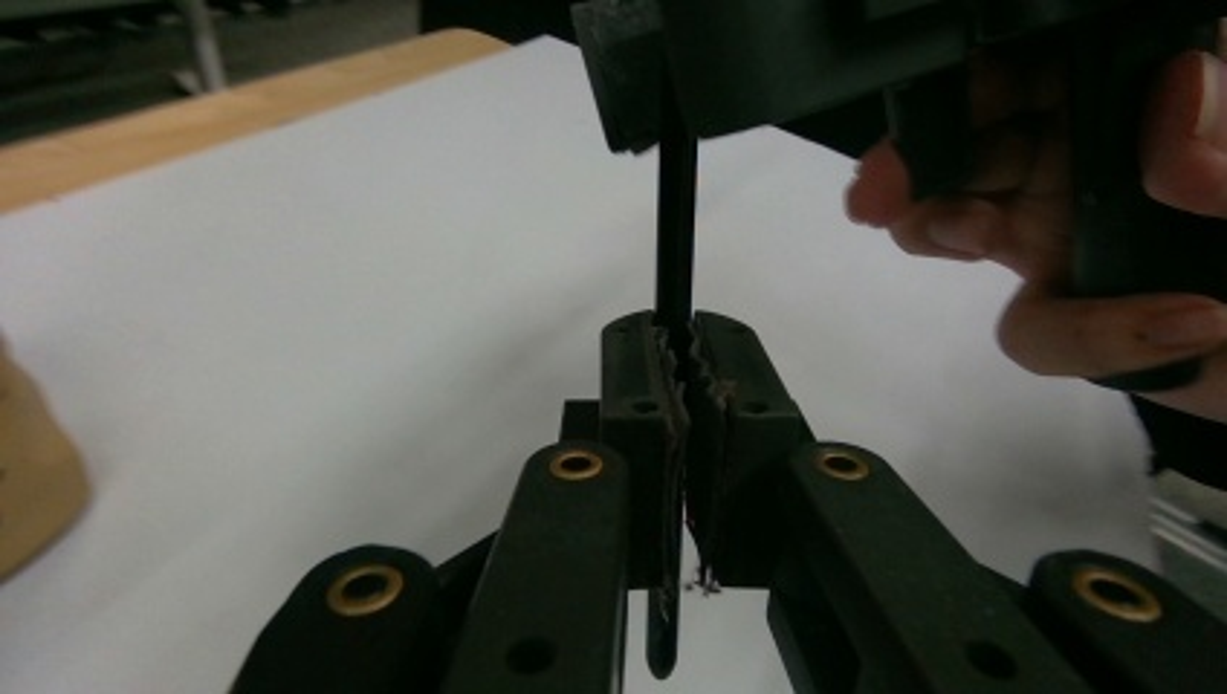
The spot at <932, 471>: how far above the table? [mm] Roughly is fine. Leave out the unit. 0
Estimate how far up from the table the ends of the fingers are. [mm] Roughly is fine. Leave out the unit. 121
